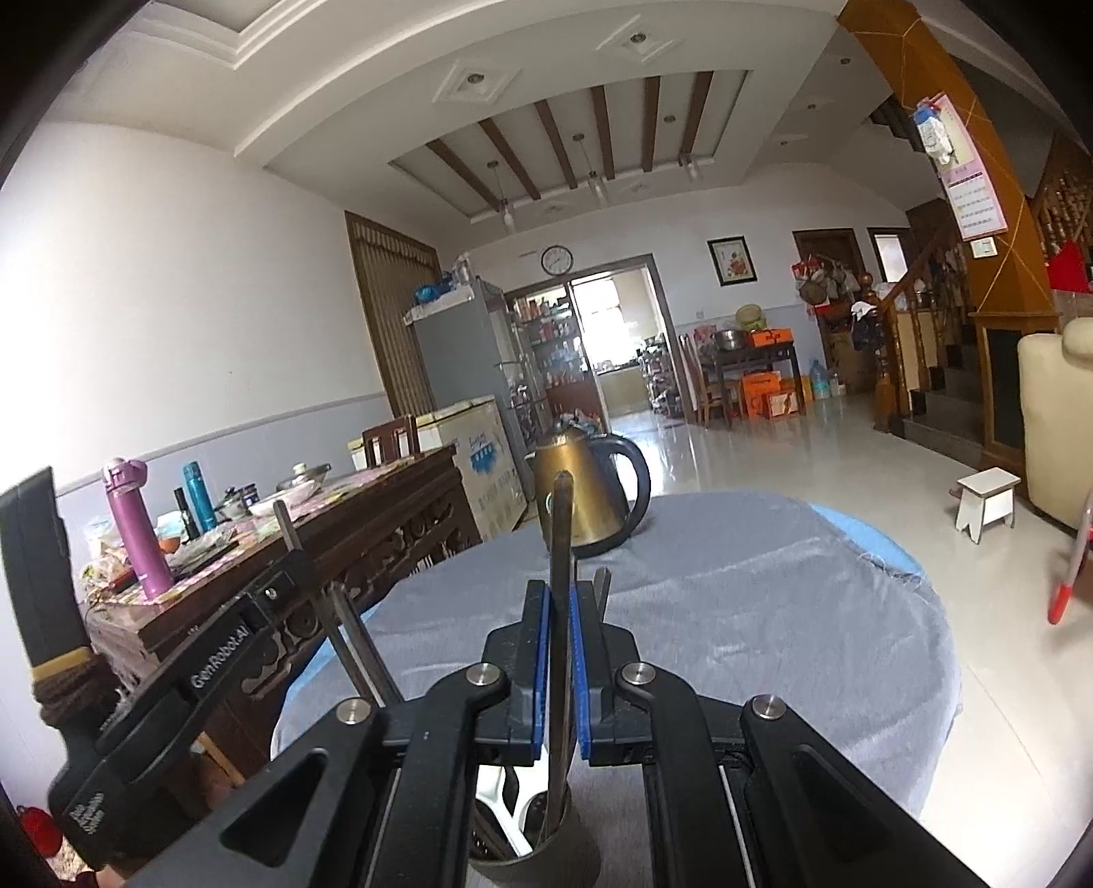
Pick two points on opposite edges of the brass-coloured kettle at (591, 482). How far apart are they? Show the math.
True size ≈ 20.6 cm
Opposite edges: (582, 431), (604, 552)
Size in the image = √((604 − 582)² + (552 − 431)²) = 123 px
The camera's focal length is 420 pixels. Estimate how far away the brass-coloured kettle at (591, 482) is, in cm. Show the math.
Depth = focal length × true size / size in the image = 420 × 20.6 / 123 = 70.3 cm
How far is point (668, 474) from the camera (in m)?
3.07
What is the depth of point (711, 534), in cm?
64.5
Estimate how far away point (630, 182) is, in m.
3.48
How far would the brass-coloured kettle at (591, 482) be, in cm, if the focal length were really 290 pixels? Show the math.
Depth = focal length × true size / size in the image = 290 × 20.6 / 123 = 48.6 cm
